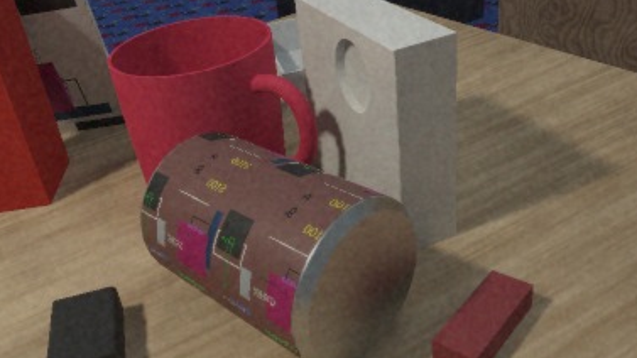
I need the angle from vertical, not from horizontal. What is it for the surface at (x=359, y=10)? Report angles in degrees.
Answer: 90
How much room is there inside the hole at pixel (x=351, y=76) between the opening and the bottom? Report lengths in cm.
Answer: 0.5
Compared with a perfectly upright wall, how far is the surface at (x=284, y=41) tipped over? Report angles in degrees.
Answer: 1
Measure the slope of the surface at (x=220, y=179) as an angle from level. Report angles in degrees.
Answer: 20
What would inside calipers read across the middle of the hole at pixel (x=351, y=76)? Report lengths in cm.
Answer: 3.8
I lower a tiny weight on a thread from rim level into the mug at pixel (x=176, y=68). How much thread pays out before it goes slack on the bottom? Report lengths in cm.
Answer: 8.6
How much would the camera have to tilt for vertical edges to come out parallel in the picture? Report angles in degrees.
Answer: 31
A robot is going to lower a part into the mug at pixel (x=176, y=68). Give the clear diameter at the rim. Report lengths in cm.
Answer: 9.3
